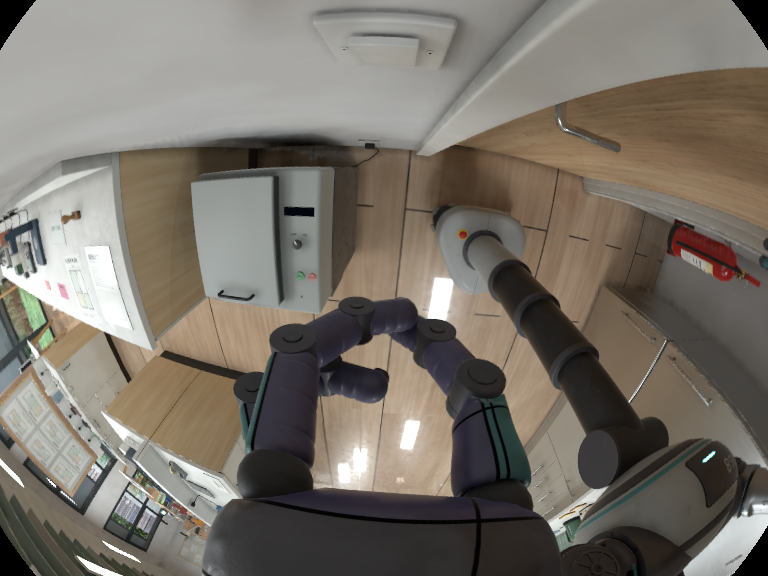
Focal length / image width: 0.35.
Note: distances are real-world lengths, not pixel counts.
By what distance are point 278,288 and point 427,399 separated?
4.933ft

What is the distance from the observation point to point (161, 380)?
1.60 m

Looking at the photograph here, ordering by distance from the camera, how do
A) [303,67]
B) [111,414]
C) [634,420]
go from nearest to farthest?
[303,67] → [634,420] → [111,414]

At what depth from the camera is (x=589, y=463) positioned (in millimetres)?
253

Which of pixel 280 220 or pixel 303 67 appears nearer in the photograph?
pixel 303 67

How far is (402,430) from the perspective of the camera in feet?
6.71

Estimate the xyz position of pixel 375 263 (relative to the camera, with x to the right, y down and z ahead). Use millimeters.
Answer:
(-45, -131, 1448)

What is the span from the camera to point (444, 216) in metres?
1.11

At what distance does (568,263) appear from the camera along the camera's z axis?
1.36 metres

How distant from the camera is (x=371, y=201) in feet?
4.30

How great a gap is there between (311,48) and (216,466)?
71.81 inches

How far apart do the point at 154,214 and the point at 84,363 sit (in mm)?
2785

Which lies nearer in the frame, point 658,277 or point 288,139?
point 288,139

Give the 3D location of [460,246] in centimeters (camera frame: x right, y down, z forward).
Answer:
(32.4, -17.6, 111.4)

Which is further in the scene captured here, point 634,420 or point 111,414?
point 111,414

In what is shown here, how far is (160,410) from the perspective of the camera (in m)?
1.35

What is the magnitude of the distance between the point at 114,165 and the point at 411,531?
90.7 cm

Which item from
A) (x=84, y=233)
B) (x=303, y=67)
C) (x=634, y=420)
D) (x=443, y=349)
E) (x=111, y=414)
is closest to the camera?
(x=443, y=349)

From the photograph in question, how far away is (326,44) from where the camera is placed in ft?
0.48

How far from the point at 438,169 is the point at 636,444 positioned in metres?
1.28

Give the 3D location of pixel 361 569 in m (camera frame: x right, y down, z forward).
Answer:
(-0.002, 0.029, 0.017)

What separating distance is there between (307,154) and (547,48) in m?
1.35

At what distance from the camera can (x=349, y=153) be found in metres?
1.21
